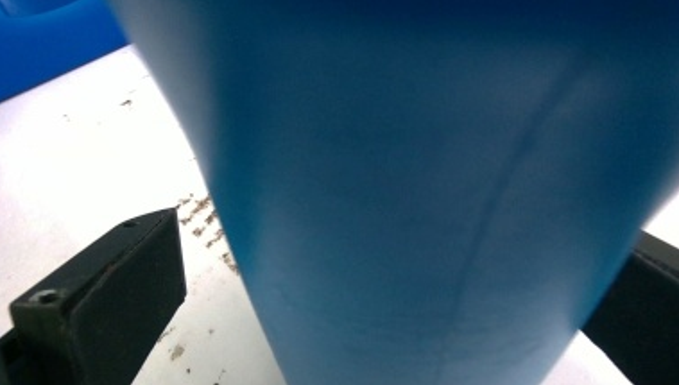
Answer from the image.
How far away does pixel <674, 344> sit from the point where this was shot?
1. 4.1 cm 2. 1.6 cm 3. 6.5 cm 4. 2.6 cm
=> 3
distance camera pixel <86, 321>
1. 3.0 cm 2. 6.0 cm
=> 2
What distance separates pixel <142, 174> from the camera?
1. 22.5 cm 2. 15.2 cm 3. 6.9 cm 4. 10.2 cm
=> 1
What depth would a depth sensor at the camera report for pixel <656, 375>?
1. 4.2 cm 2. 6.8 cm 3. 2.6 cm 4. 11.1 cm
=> 2
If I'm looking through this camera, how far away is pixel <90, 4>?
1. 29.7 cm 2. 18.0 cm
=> 1
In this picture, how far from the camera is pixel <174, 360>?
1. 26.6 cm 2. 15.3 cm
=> 2
